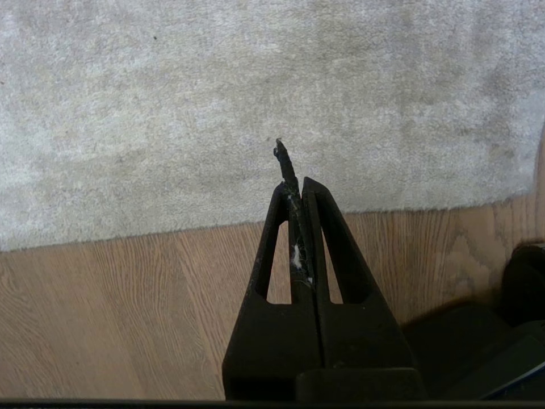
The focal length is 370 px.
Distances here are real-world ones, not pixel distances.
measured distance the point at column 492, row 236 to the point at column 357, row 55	31.6cm
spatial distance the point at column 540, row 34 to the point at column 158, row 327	63.0cm
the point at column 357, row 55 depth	41.0cm
